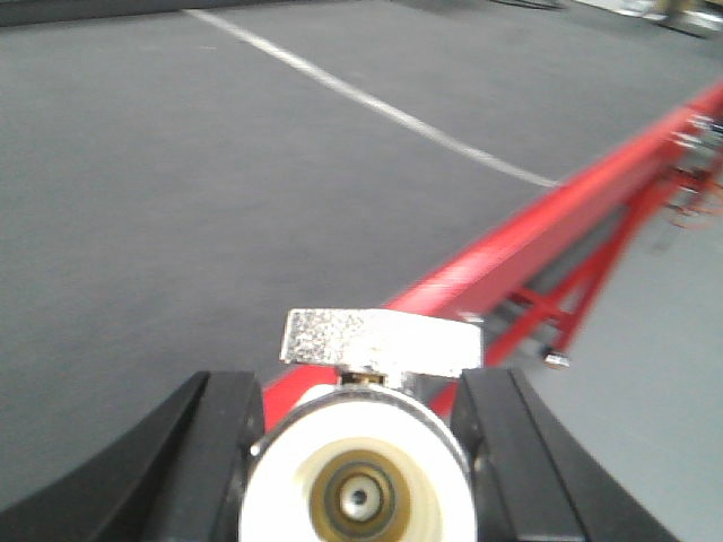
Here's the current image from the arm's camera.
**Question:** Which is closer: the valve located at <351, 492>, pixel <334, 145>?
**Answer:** valve located at <351, 492>

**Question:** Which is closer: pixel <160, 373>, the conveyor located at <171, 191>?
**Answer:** pixel <160, 373>

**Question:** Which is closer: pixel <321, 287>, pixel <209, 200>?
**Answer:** pixel <321, 287>

